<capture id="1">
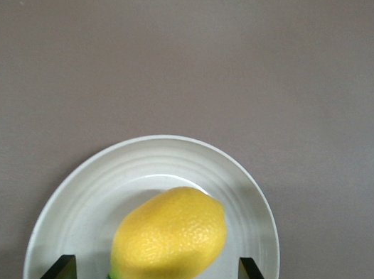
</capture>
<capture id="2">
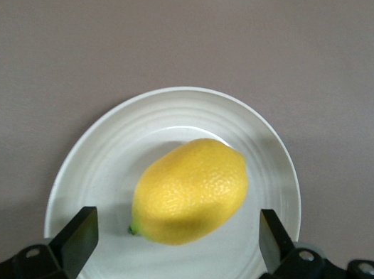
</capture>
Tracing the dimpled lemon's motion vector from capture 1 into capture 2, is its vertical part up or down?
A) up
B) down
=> A)
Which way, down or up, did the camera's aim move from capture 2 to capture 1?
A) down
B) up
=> B)
